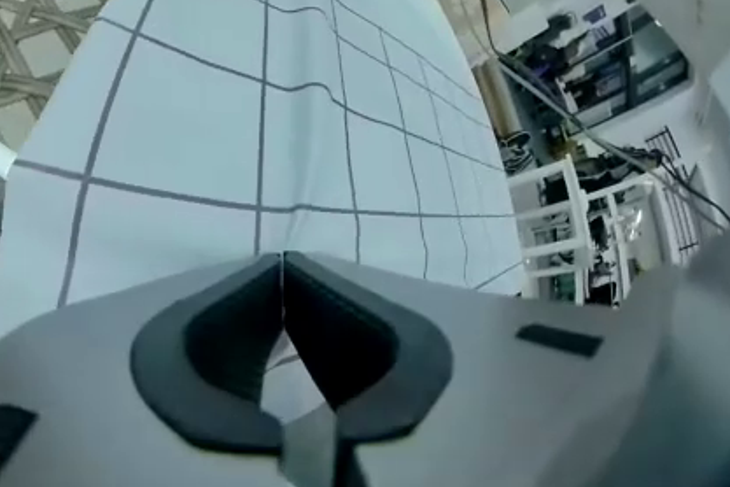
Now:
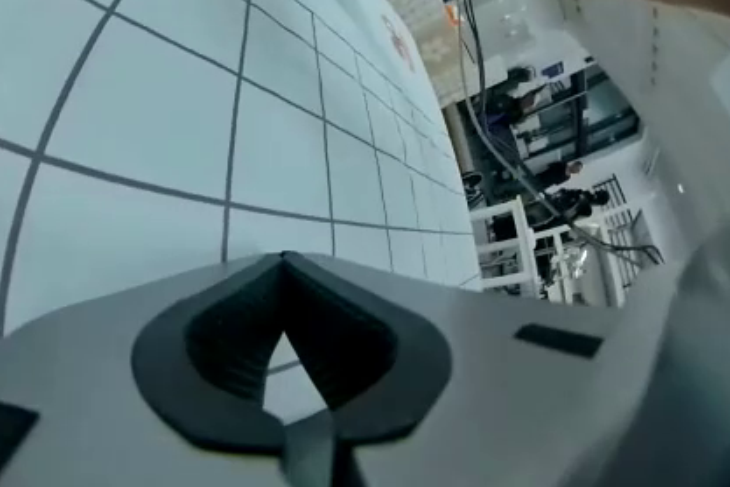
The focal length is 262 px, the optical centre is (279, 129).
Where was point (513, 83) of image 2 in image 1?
[555, 32]
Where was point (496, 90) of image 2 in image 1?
[537, 41]
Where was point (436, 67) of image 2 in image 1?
[467, 22]
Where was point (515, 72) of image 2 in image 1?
[555, 20]
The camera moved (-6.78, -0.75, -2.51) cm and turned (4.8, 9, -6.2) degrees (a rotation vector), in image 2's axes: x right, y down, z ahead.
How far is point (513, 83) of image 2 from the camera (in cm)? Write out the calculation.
Match in image 1: (555, 32)
Lens distortion: too large to triangulate
Estimated depth ≈ 348.9 cm
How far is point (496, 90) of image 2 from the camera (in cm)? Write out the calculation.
Match in image 1: (537, 41)
Lens distortion: too large to triangulate
Estimated depth ≈ 368.8 cm
